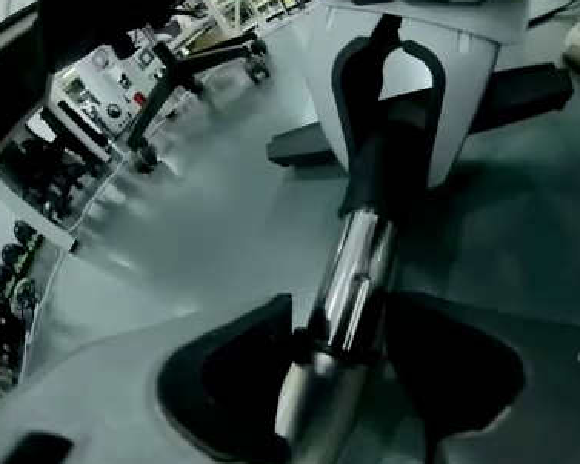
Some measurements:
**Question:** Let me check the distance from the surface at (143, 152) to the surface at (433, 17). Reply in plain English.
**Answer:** ~665mm

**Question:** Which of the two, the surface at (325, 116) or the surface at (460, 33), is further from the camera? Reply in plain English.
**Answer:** Farther: the surface at (325, 116)

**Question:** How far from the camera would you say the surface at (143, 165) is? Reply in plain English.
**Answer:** Approximately 551mm.

